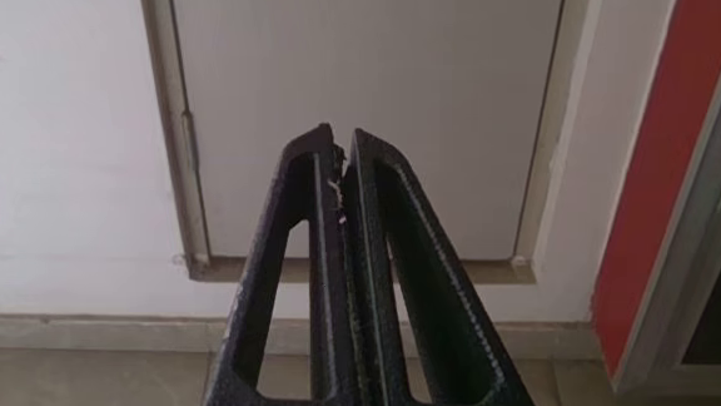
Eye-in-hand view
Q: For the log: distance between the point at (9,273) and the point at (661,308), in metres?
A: Approximately 1.01 m
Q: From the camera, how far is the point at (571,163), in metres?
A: Approximately 1.19 m
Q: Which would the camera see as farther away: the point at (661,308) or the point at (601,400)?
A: The point at (601,400)
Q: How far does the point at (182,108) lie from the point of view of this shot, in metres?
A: Approximately 1.15 m
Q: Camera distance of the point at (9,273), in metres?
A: Approximately 1.33 m
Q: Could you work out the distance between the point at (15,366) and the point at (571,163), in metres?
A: Approximately 1.00 m
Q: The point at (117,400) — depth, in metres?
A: Approximately 1.37 m
